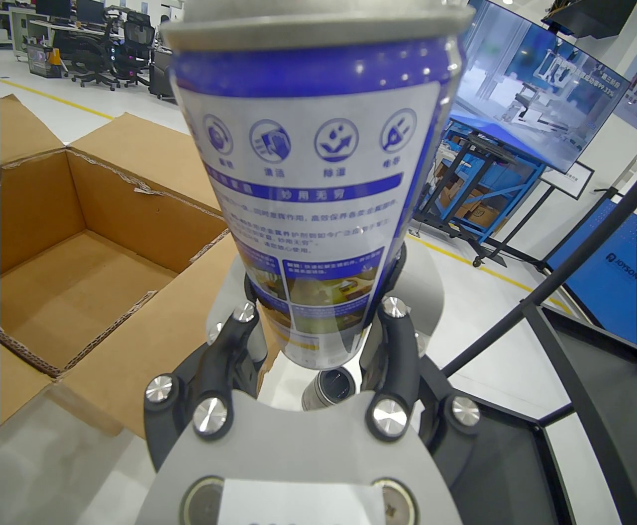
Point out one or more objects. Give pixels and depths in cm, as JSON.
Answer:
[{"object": "small metal cylinder", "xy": [331, 385], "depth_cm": 29.4}, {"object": "spray can", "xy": [308, 199], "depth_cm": 5.4}]

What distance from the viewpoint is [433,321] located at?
0.086m

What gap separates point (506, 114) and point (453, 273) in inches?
57.24

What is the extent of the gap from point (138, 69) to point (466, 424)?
5.190 m

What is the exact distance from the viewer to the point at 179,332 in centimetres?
19.3

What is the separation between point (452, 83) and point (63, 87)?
4.749 metres

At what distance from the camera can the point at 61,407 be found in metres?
0.242

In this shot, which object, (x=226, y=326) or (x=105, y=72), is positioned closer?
(x=226, y=326)

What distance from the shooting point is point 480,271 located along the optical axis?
2249 mm

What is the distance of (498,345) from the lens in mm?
1519

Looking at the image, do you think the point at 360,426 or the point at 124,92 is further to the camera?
the point at 124,92

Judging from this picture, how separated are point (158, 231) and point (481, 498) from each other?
0.832m

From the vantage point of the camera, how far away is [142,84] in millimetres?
3547

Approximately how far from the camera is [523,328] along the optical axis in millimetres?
1747

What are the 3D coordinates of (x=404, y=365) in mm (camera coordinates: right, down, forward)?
(28, 32, 68)

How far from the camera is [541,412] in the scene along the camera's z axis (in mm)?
1180

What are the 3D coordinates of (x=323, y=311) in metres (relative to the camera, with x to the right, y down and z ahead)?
(0.005, 0.020, 0.085)

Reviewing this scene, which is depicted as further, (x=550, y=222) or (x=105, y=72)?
(x=105, y=72)
